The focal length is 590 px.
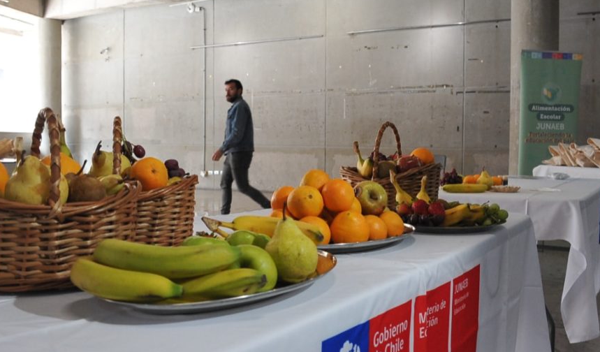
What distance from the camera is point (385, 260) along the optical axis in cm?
126

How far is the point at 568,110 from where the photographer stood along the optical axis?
6.24m

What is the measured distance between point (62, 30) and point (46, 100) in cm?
163

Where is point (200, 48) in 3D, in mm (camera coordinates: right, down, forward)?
(-1805, -2316, 10701)

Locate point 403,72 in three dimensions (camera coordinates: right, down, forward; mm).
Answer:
(1555, -1551, 8991)

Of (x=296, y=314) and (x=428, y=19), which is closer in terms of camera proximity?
(x=296, y=314)

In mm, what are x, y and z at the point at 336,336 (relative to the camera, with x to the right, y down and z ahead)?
(56, 249, 908)

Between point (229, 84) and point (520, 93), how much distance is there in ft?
10.7

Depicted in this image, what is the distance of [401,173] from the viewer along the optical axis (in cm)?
208

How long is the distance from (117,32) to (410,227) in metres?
11.3

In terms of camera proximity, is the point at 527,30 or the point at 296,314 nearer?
the point at 296,314

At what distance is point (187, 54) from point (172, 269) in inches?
414

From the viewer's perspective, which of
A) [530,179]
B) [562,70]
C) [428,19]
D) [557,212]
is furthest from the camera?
[428,19]

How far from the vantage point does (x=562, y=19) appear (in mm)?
8039

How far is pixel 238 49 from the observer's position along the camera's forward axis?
406 inches

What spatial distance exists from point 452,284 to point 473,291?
6.5 inches

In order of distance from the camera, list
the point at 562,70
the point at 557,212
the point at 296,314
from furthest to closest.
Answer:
1. the point at 562,70
2. the point at 557,212
3. the point at 296,314

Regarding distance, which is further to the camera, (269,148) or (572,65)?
(269,148)

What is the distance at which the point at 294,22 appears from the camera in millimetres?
9821

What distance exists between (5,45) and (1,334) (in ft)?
41.7

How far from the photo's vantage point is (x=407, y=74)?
8962 millimetres

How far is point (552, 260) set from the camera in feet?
16.6

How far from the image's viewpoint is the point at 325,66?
961cm
